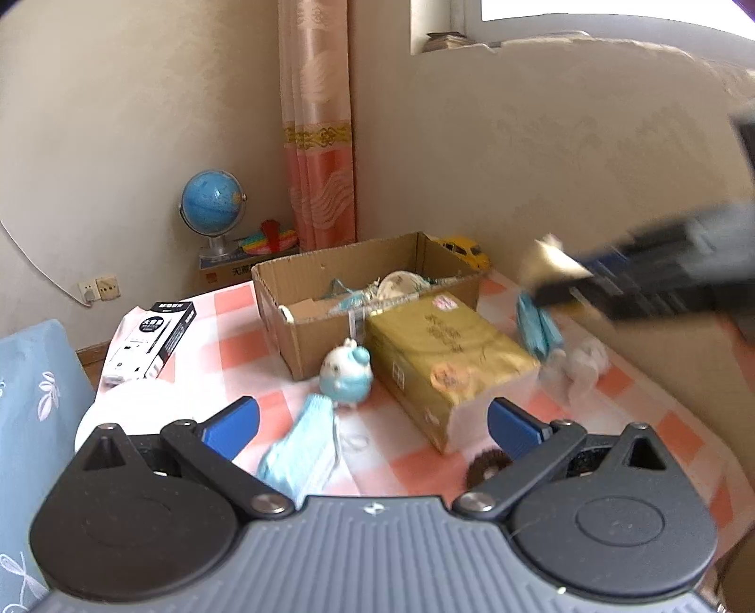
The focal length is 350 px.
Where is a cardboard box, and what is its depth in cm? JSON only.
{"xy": [441, 358], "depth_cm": 26.4}
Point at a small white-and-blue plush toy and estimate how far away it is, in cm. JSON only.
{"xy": [344, 373], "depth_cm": 28.3}
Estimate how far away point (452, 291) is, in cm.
36.3
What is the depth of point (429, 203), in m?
0.653
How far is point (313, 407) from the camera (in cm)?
25.6
